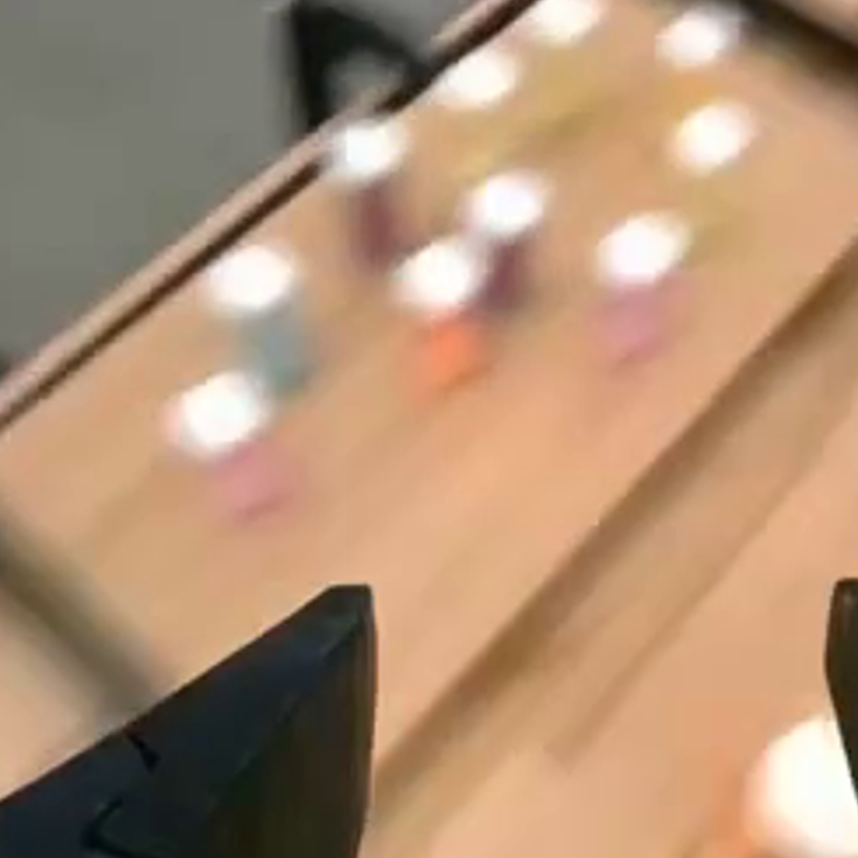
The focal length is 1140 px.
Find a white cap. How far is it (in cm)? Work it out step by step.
Position in the image: (639, 253)
Edges: (597, 250), (684, 250)
Apparent size = 684 - 597 = 87 px
Actual size ≈ 3.2 cm
Depth = focal length * actual size / apparent size = 1140 * 3.2 / 87 = 41.9 cm
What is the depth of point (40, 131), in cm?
165.2
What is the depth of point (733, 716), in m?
0.44
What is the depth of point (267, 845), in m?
0.07
